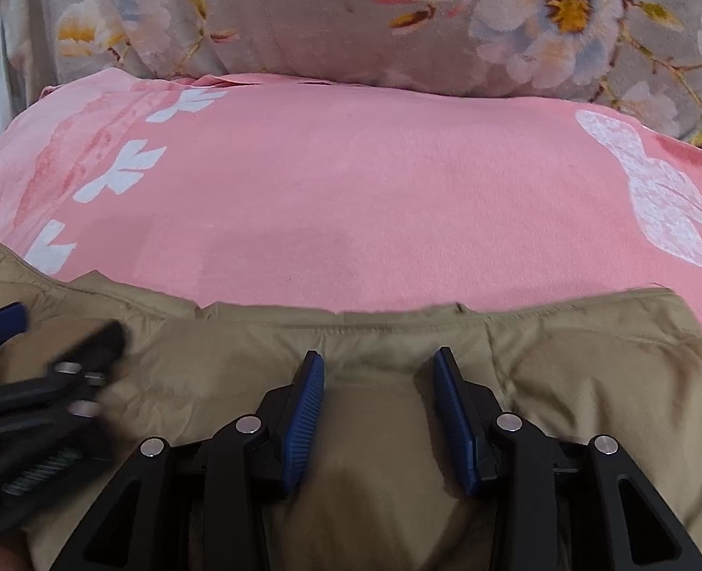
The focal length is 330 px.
Question: i need the depth for the spot at pixel (322, 204)
(1) 233mm
(2) 512mm
Answer: (1)

Question: How far does the spot at pixel (571, 75) lie from the point of view of this shot?
(1) 316mm
(2) 801mm
(3) 1275mm
(4) 503mm
Answer: (1)

Question: Which is further off, the spot at pixel (369, 99) or the spot at pixel (514, 171)?
(1) the spot at pixel (514, 171)
(2) the spot at pixel (369, 99)
Answer: (2)

Question: how far away is the spot at pixel (257, 117) from the camera in this shot
(1) 585mm
(2) 323mm
Answer: (2)

Question: Please tell me the depth of the spot at pixel (632, 285) as seen from the camera.
(1) 164mm
(2) 259mm
(3) 66mm
(4) 104mm
Answer: (1)

Question: Check whether the distance from the camera to the spot at pixel (408, 39) is below 100mm.
(1) Yes
(2) No
Answer: (2)

